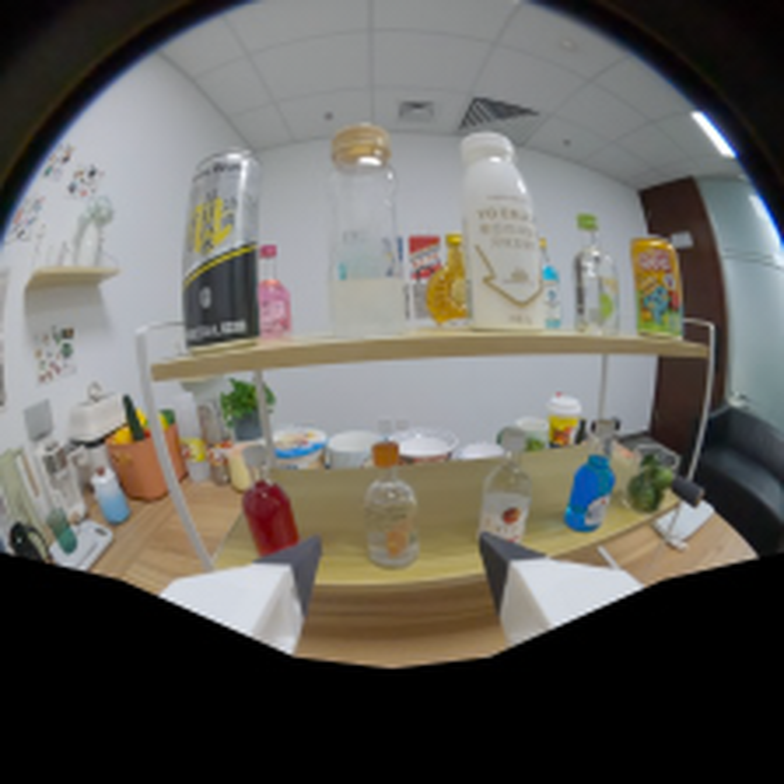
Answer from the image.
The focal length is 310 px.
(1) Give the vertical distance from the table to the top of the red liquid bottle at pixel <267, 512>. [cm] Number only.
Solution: 22.9
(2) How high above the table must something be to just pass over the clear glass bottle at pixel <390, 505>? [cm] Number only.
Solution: 25.4
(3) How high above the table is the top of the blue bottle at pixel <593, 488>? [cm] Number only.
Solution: 25.3
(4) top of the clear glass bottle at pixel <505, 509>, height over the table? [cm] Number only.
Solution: 25.4
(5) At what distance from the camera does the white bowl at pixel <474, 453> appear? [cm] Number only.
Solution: 66.5
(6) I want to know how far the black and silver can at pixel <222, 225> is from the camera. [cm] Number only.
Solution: 14.5
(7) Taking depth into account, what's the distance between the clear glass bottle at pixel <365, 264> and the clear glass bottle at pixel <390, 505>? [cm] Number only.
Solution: 15.1
